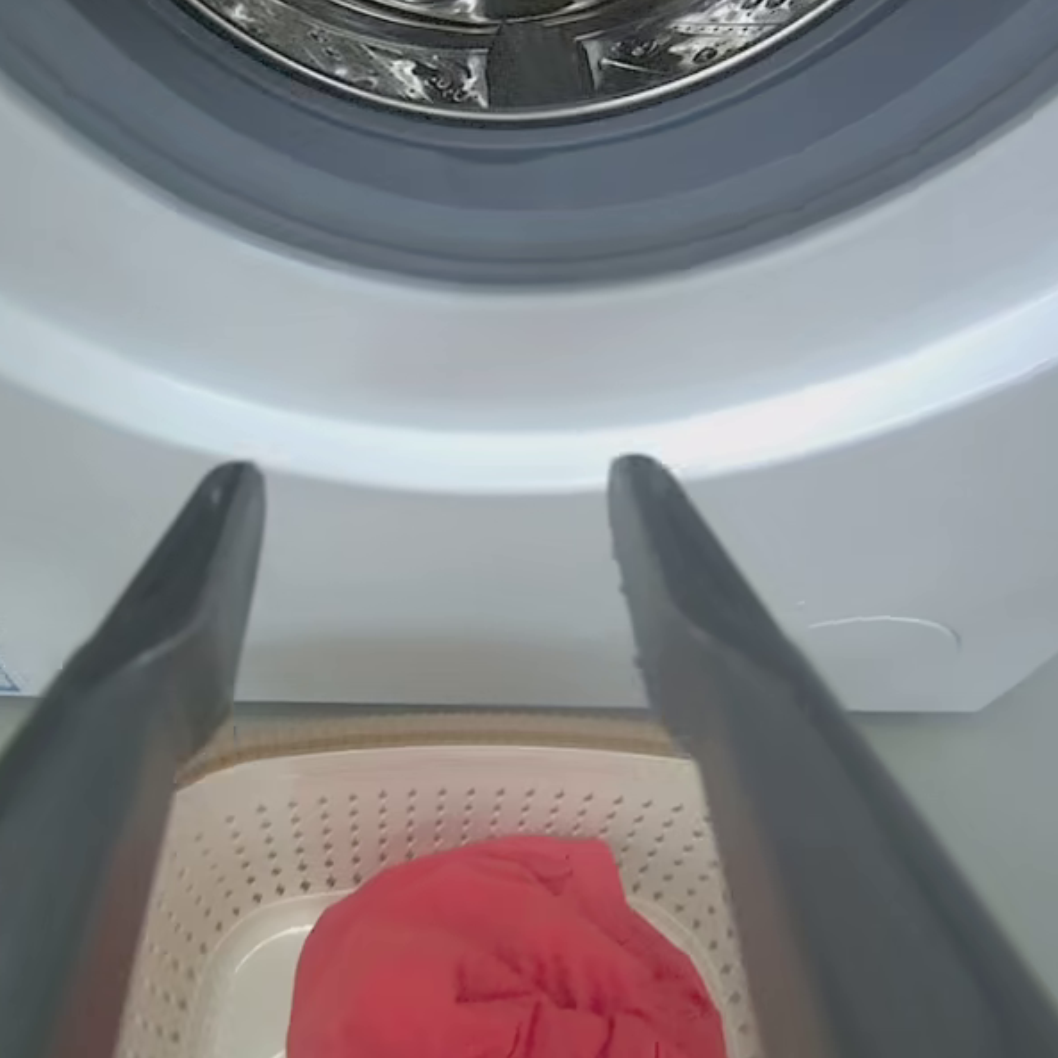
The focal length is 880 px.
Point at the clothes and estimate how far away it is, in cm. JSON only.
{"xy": [509, 982], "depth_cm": 31.3}
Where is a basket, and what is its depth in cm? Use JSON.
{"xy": [464, 805], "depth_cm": 37.9}
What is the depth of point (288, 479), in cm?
31.8
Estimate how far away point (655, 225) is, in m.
0.260
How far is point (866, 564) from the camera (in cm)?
36.4
